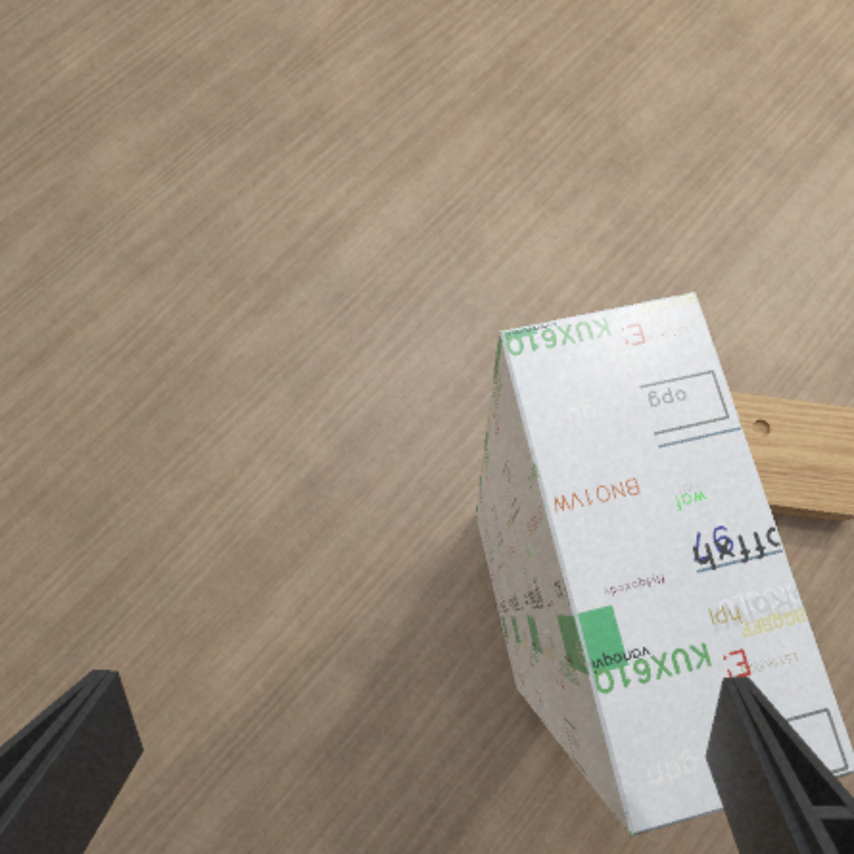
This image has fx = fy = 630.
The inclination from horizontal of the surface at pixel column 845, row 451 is 0 degrees.
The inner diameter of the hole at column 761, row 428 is 0.011 m.
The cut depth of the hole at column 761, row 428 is 0.005 m.
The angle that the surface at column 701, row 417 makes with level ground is 0 degrees.
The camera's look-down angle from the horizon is 73 degrees.
